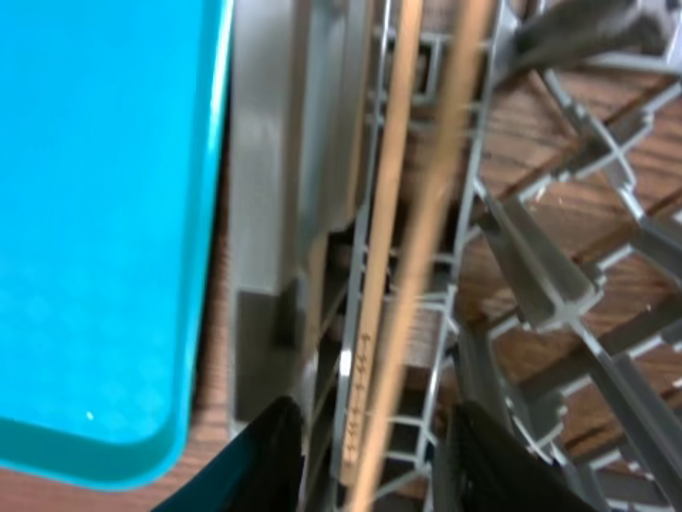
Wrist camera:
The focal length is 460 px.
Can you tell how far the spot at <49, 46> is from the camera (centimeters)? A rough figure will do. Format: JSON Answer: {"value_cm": 18}
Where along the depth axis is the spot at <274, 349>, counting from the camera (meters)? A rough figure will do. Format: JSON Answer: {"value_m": 0.10}
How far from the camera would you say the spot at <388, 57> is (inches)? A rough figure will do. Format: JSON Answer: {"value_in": 6}
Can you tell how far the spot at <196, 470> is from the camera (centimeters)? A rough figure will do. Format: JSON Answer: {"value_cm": 24}
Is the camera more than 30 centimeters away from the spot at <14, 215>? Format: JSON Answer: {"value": false}
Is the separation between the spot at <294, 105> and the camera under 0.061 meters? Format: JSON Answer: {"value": false}
